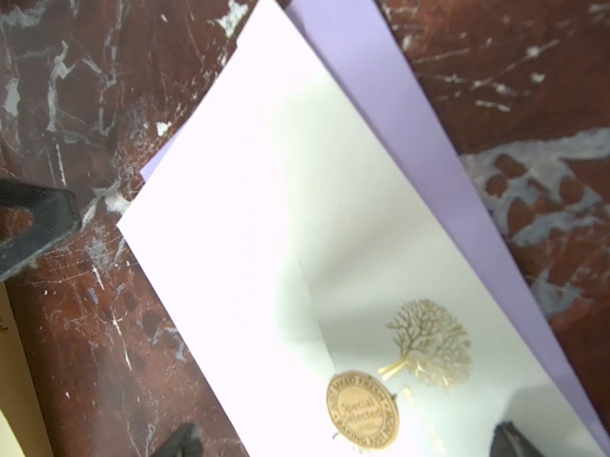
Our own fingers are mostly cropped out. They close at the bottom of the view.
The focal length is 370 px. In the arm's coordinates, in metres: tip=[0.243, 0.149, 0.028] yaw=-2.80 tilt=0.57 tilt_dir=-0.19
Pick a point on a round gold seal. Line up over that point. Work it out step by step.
Round gold seal: pixel (360, 404)
Where the gripper would land: (377, 395)
Offset right in the image ≈ -0.005 m
Offset up in the image ≈ -0.006 m
Image right, in the arm's axes = (cos(yaw), sin(yaw)) = (cos(-2.80), sin(-2.80)) = (-0.942, -0.335)
Image up, in the arm's axes = (-sin(yaw), cos(yaw)) = (0.335, -0.942)
Move = offset right * image right + offset up * image up = -0.005 * (-0.942, -0.335) + (-0.006) * (0.335, -0.942) = (0.003, 0.007) m
Target = tip + move = (0.243, 0.149) + (0.003, 0.007) = (0.246, 0.156) m
Length of the move = sqrt(0.003^2 + 0.007^2) = 0.008 m
Already lined up (within 0.02 m)? 0.008 < 0.02, so yes
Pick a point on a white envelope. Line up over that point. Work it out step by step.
White envelope: pixel (287, 240)
Where the gripper would land: (377, 395)
Offset right in the image ≈ -0.033 m
Offset up in the image ≈ 0.041 m
Image right, in the arm's axes = (cos(yaw), sin(yaw)) = (cos(-2.80), sin(-2.80)) = (-0.942, -0.335)
Image up, in the arm's axes = (-sin(yaw), cos(yaw)) = (0.335, -0.942)
Move = offset right * image right + offset up * image up = -0.033 * (-0.942, -0.335) + 0.041 * (0.335, -0.942) = (0.045, -0.028) m
Target = tip + move = (0.243, 0.149) + (0.045, -0.028) = (0.288, 0.121) m
Length of the move = sqrt(0.045^2 + (-0.028)^2) = 0.053 m
Already lined up (within 0.02 m)? 0.053 >= 0.02, so no
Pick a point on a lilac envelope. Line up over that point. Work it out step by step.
Lilac envelope: pixel (335, 13)
Where the gripper would land: (377, 395)
Offset right in the image ≈ -0.016 m
Offset up in the image ≈ 0.102 m
Image right, in the arm's axes = (cos(yaw), sin(yaw)) = (cos(-2.80), sin(-2.80)) = (-0.942, -0.335)
Image up, in the arm's axes = (-sin(yaw), cos(yaw)) = (0.335, -0.942)
Move = offset right * image right + offset up * image up = -0.016 * (-0.942, -0.335) + 0.102 * (0.335, -0.942) = (0.049, -0.091) m
Target = tip + move = (0.243, 0.149) + (0.049, -0.091) = (0.292, 0.058) m
Length of the move = sqrt(0.049^2 + (-0.091)^2) = 0.103 m
Already lined up (within 0.02 m)? 0.103 >= 0.02, so no
